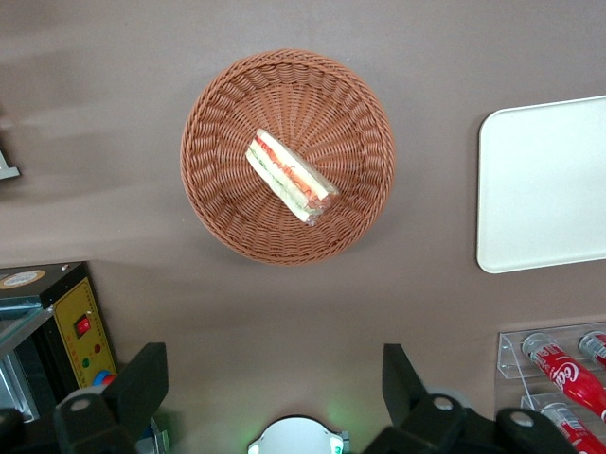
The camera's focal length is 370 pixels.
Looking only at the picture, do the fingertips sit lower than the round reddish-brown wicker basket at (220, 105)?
yes
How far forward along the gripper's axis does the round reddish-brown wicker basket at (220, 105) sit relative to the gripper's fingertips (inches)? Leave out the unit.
14.4
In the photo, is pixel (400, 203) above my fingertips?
yes
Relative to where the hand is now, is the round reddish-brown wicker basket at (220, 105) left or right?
left
